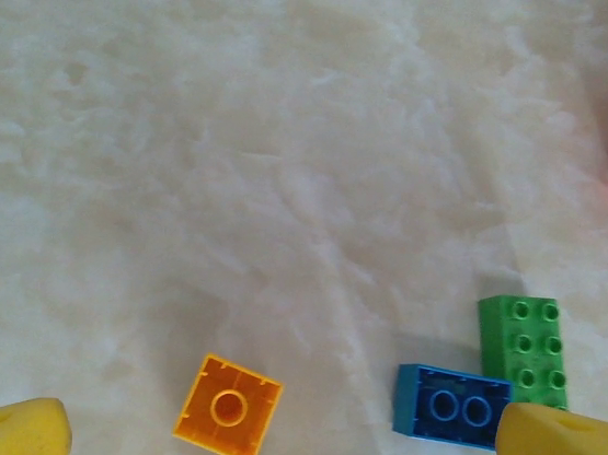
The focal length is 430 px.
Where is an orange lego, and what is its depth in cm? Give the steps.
Position in the image: (225, 418)
Edge pixels: (211, 451), (246, 369)
Size in the image = √((246 - 211)² + (451 - 369)²) = 89 px
True size ≈ 3.2 cm
Distance = focal length × true size / size in the image = 430 × 3.2 / 89 = 15.5 cm
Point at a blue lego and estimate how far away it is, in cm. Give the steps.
Position in the image: (442, 405)
Edge pixels: (444, 441), (456, 372)
Size in the image = √((456 - 444)² + (441 - 372)²) = 70 px
True size ≈ 3.1 cm
Distance = focal length × true size / size in the image = 430 × 3.1 / 70 = 19.0 cm
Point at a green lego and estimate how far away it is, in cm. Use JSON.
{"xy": [519, 327], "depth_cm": 20.8}
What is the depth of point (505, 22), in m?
0.280
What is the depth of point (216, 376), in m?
0.167
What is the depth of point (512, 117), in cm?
26.2
